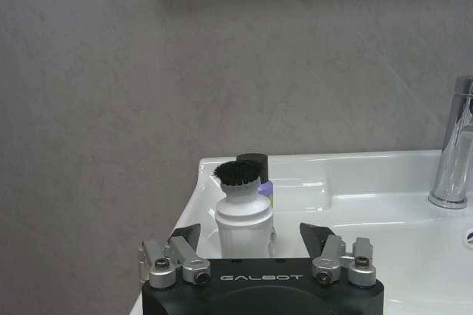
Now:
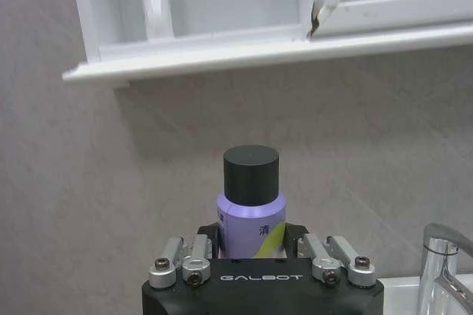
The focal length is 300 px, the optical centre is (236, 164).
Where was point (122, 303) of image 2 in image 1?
[136, 175]
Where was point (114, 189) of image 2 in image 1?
[133, 45]
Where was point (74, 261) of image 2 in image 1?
[89, 128]
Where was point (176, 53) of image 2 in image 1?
out of view
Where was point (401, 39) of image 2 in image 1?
out of view
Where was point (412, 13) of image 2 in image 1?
out of view
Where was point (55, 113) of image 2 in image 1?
out of view
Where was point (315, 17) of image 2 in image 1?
out of view
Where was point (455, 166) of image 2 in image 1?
out of view
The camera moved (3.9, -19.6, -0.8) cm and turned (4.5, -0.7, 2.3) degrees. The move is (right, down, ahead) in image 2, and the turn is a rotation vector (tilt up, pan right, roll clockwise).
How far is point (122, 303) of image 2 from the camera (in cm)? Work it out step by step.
Match in image 1: (136, 175)
Lens distortion: small
Corrected for the turn = (136, 175) rotated by (-4.5, 0.7, -2.3) degrees = (140, 203)
Parallax in y = 203 - 303 = -100 px
Pixels from centre = 203 - 164 = 39 px
Depth = (focal length * move down - pixels from centre * move ahead) / parallax = (300 * (-19.6) - 39 * (-0.8)) / (-100) = (-5880 - (-31.2)) / (-100) = -5848.8 / (-100) = 58.5 cm
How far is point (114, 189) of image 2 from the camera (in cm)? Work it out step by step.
Match in image 1: (133, 45)
Lens distortion: small
Corrected for the turn = (133, 45) rotated by (-4.5, 0.7, -2.3) degrees = (136, 76)
Parallax in y = 76 - 189 = -113 px
Pixels from centre = 76 - 164 = -88 px
Depth = (focal length * move down - pixels from centre * move ahead) / parallax = (300 * (-19.6) - (-88) * (-0.8)) / (-113) = (-5880 - 70.4) / (-113) = -5950.4 / (-113) = 52.7 cm
